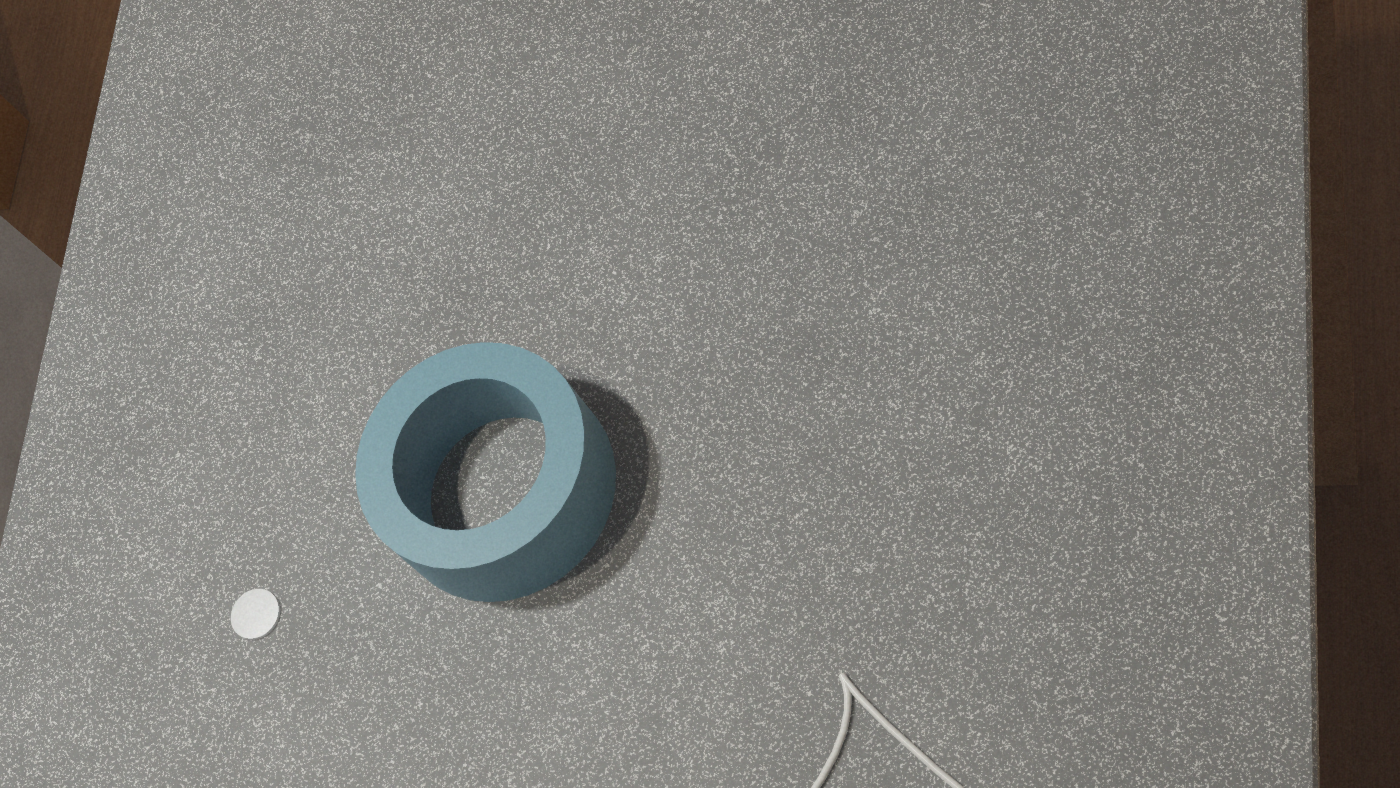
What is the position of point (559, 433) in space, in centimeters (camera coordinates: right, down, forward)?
(-6.5, 1.8, 104.6)

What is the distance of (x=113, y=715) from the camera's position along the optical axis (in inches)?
43.59

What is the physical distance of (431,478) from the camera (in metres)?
1.107

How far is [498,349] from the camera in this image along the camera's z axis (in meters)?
1.073

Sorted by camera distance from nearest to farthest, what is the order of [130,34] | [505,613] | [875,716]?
[875,716]
[505,613]
[130,34]

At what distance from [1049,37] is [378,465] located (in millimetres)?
386

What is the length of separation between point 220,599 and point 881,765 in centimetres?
34.4

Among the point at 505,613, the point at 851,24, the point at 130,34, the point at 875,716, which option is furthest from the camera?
the point at 130,34

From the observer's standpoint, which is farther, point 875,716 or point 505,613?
point 505,613

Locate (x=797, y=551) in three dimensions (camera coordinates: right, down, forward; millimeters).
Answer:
(45, 72, 1043)

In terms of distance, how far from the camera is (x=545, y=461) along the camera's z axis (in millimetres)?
1042

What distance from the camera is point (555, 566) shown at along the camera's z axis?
3.473ft

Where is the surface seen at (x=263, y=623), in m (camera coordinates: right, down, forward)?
(-0.211, 0.111, 1.102)

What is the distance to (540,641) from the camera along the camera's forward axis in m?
1.060

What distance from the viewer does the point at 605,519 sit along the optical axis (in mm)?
1074

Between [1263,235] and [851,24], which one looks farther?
[851,24]

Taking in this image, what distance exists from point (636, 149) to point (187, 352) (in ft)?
0.842

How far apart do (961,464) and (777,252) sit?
148 millimetres

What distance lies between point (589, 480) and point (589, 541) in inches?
1.37

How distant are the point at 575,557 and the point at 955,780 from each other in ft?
0.687

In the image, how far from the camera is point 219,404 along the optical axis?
1163 mm

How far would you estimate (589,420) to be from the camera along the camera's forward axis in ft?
3.480

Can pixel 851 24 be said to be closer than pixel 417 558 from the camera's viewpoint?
No
